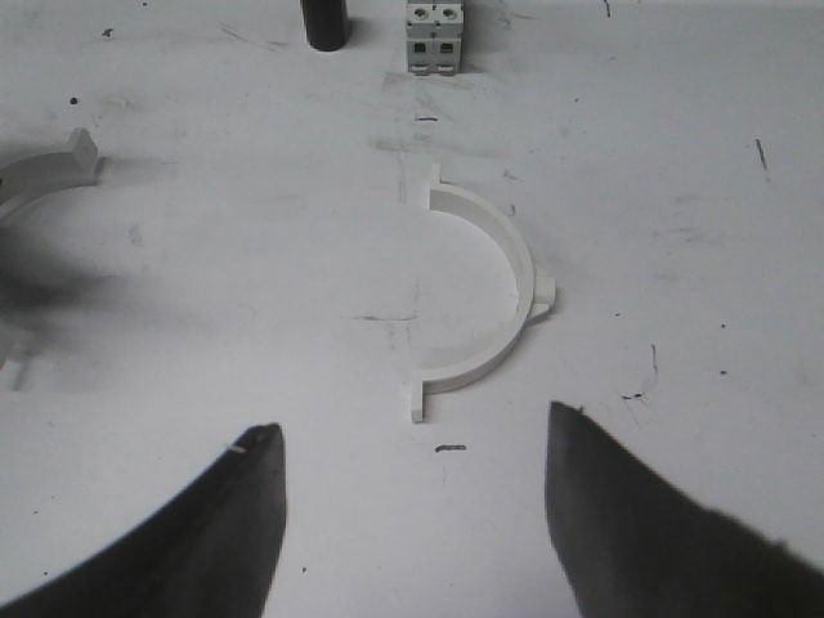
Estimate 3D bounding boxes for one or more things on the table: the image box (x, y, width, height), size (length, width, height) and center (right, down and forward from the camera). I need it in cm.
- white semicircular plastic part: [411, 165, 145, 257], [14.3, 7.1, 2.0], [4.0, -0.7, 34.5] cm

